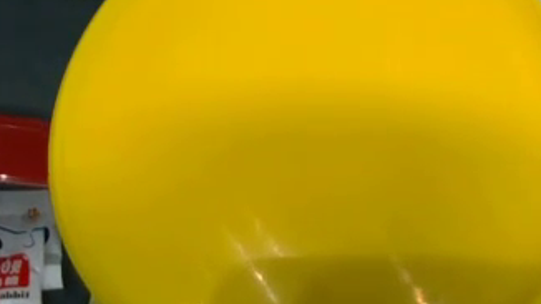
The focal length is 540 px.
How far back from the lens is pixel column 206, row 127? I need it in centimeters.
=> 7.6 cm
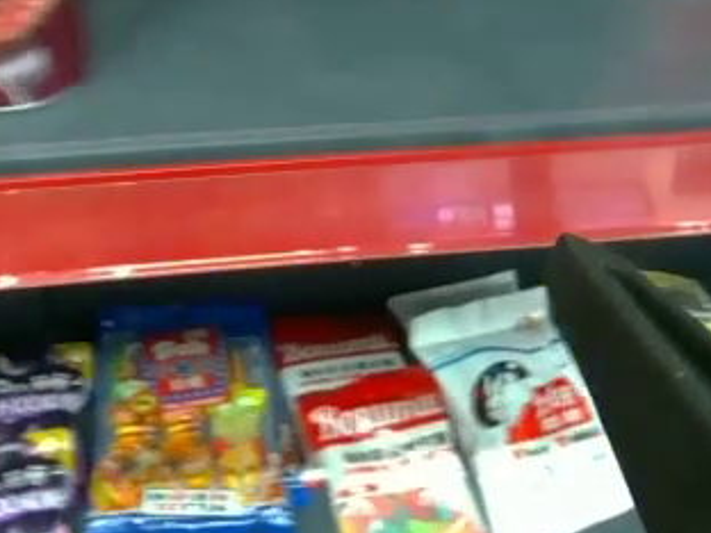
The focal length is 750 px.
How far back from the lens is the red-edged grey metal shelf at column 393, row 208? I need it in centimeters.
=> 28.7 cm
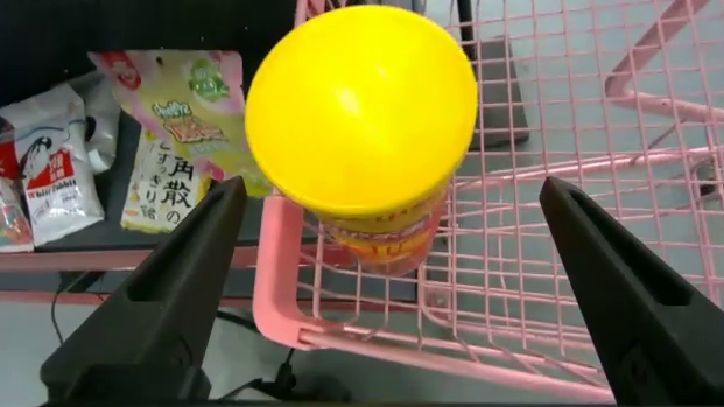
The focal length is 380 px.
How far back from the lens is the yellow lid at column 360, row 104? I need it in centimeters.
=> 10.7 cm
